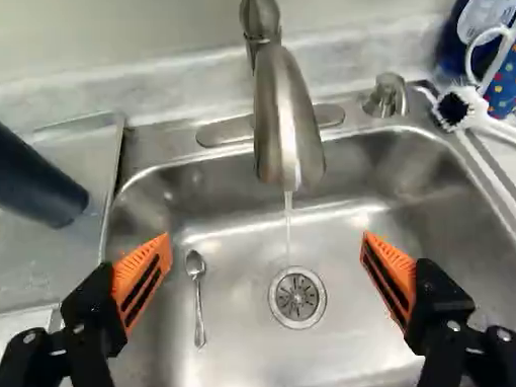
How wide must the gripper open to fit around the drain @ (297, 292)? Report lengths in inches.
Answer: 4.5 inches.
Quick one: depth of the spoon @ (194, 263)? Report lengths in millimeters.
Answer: 507 millimeters.
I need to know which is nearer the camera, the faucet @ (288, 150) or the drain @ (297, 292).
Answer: The faucet.
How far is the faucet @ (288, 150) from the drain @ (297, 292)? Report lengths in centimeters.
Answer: 40.8 centimeters.
